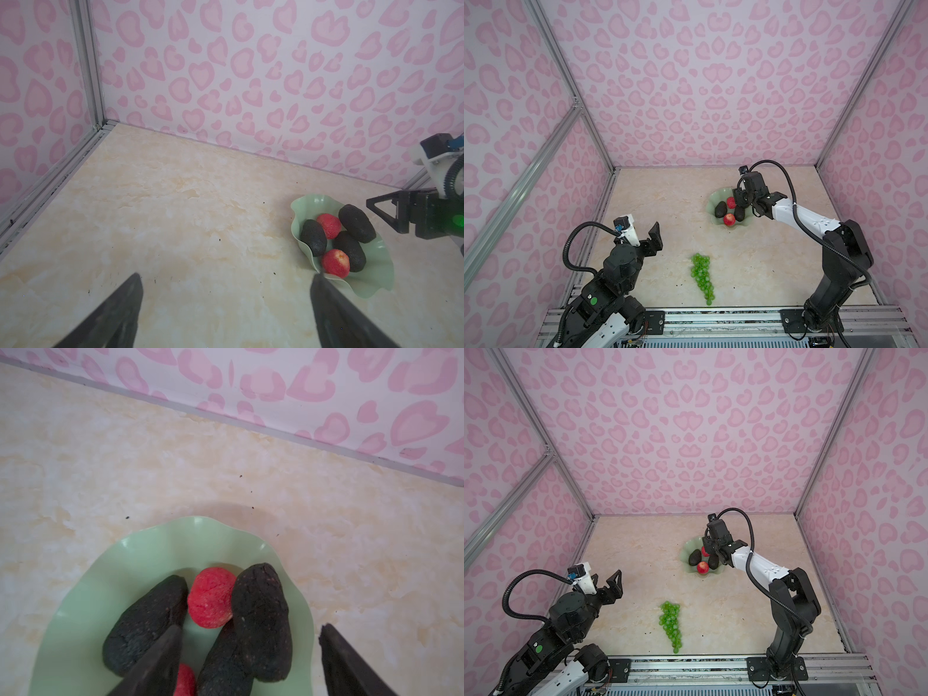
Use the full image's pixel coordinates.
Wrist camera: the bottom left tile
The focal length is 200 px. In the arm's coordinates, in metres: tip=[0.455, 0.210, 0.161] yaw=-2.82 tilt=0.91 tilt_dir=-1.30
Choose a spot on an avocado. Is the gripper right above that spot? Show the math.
Avocado: at (262, 614)
Spot straight below the gripper: (241, 631)
Error right in the image: about 0.016 m
Error up in the image: about 0.010 m
Image right, in the arm's axes = (cos(yaw), sin(yaw)) = (cos(-2.82), sin(-2.82)) = (-0.949, -0.316)
Image up, in the arm's axes = (-sin(yaw), cos(yaw)) = (0.316, -0.949)
Move = error right * image right + error up * image up = 0.016 * (-0.949, -0.316) + 0.010 * (0.316, -0.949) = (-0.012, -0.015) m
Target = tip + move = (0.455, 0.210) + (-0.012, -0.015) = (0.443, 0.195) m
Length of the move = sqrt((-0.012)^2 + (-0.015)^2) = 0.019 m
Lined up (within 0.02 m)? 0.019 < 0.02, so yes
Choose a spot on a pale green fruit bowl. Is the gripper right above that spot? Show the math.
Pale green fruit bowl: at (151, 542)
Spot straight below the gripper: (241, 631)
Error right in the image: about -0.091 m
Error up in the image: about 0.077 m
Image right, in the arm's axes = (cos(yaw), sin(yaw)) = (cos(-2.82), sin(-2.82)) = (-0.949, -0.316)
Image up, in the arm's axes = (-sin(yaw), cos(yaw)) = (0.316, -0.949)
Move = error right * image right + error up * image up = -0.091 * (-0.949, -0.316) + 0.077 * (0.316, -0.949) = (0.111, -0.044) m
Target = tip + move = (0.455, 0.210) + (0.111, -0.044) = (0.566, 0.166) m
Length of the move = sqrt(0.111^2 + (-0.044)^2) = 0.119 m
Lined up (within 0.02 m)? 0.119 >= 0.02, so no
